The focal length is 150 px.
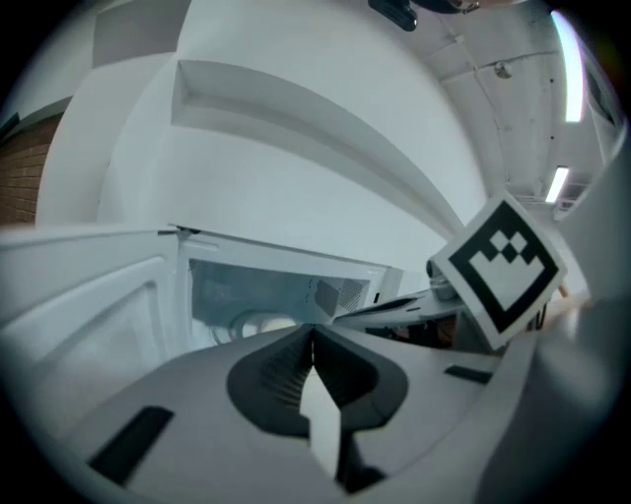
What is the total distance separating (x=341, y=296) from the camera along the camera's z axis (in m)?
0.321

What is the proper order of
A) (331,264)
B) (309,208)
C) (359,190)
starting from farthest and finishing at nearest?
(359,190) → (309,208) → (331,264)

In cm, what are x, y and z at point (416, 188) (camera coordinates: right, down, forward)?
(60.3, -38.4, 74.9)

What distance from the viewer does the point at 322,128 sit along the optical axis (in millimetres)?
482

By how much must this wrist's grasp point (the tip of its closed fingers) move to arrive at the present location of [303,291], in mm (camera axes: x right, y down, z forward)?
(-48, 74, 361)

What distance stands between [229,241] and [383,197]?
0.738 meters

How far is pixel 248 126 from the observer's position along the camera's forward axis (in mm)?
389

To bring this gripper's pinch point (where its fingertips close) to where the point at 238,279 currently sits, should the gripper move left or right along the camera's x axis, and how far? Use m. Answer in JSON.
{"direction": "left", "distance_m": 0.228}

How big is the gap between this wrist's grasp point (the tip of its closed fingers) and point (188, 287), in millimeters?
160

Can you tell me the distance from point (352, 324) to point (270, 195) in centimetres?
46.5

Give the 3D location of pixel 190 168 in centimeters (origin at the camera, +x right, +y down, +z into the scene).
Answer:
(-38.4, -25.9, 34.2)

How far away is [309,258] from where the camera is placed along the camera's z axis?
193mm

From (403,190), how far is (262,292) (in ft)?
2.909

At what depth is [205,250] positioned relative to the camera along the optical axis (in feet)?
0.450

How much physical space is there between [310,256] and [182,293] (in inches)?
6.35

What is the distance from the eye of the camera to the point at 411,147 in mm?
524

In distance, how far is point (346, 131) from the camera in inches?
18.56

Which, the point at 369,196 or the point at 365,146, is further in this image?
the point at 369,196

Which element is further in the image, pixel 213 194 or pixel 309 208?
pixel 309 208

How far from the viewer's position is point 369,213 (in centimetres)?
65.7

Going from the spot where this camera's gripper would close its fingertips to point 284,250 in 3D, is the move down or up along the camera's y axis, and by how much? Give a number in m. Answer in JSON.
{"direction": "up", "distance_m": 0.056}

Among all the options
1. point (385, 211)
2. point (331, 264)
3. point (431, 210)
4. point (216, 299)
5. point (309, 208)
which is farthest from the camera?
point (431, 210)

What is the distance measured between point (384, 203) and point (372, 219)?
120mm

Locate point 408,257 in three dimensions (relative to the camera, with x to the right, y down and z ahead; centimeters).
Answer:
(59.2, 3.1, 85.7)

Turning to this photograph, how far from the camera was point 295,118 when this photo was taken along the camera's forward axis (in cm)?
44.3

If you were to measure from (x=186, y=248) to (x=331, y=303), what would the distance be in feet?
1.005
